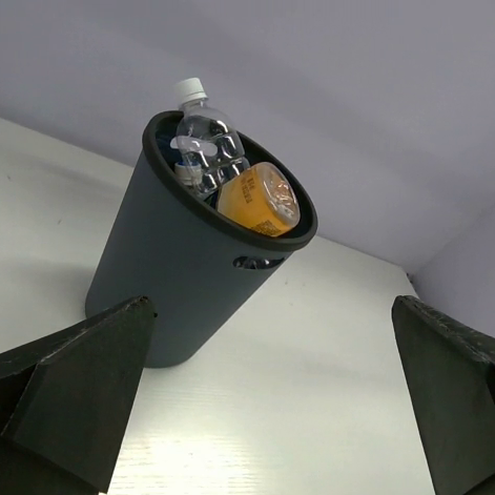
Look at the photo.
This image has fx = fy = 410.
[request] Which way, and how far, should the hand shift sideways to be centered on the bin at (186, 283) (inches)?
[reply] Left 3.3 inches
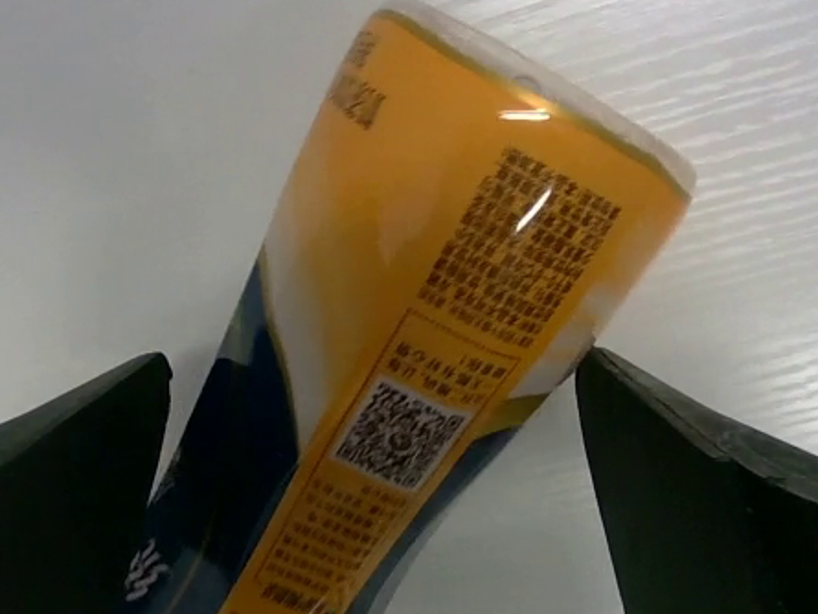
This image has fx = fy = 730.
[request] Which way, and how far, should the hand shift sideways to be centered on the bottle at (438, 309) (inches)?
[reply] Right 0.4 inches
